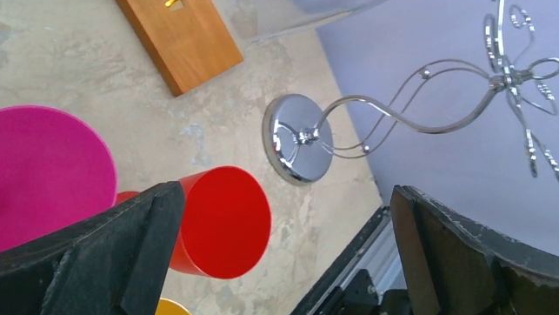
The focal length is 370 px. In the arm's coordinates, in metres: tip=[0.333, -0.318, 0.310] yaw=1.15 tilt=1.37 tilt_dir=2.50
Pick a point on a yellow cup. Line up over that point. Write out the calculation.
Yellow cup: at (168, 314)
Where the gripper would land: (52, 251)
Error right in the image ~ 0.037 m
Error up in the image ~ -0.048 m
Image right, in the arm's axes = (cos(yaw), sin(yaw)) = (cos(1.15), sin(1.15)) = (0.408, 0.913)
Image up, in the arm's axes = (-sin(yaw), cos(yaw)) = (-0.913, 0.408)
Move = error right * image right + error up * image up = 0.037 * (0.408, 0.913) + (-0.048) * (-0.913, 0.408) = (0.059, 0.014) m
New position = tip + move = (0.333, -0.318) + (0.059, 0.014) = (0.392, -0.304) m
Distance to move = sqrt(0.059**2 + 0.014**2) = 0.061 m
Lined up before the move (within 0.02 m)? 0.061 >= 0.02, so no
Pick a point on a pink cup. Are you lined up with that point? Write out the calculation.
Pink cup: at (24, 180)
Where the gripper would land: (52, 251)
Error right in the image ~ -0.050 m
Error up in the image ~ 0.037 m
Image right, in the arm's axes = (cos(yaw), sin(yaw)) = (cos(1.15), sin(1.15)) = (0.408, 0.913)
Image up, in the arm's axes = (-sin(yaw), cos(yaw)) = (-0.913, 0.408)
Move = error right * image right + error up * image up = -0.050 * (0.408, 0.913) + 0.037 * (-0.913, 0.408) = (-0.054, -0.031) m
New position = tip + move = (0.333, -0.318) + (-0.054, -0.031) = (0.279, -0.349) m
Distance to move = sqrt((-0.054)**2 + (-0.031)**2) = 0.062 m
Lined up (within 0.02 m)? 0.062 >= 0.02, so no
